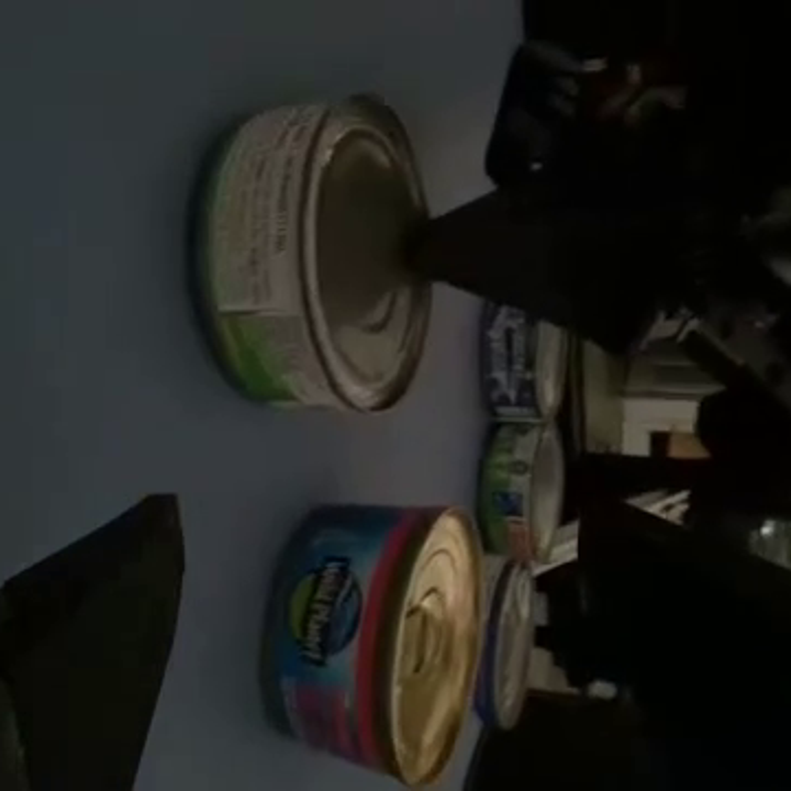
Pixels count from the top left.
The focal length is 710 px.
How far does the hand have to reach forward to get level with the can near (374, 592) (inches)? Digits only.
2.8
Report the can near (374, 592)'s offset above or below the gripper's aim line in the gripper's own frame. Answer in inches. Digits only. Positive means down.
2.4
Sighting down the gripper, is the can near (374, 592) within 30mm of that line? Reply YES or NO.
NO
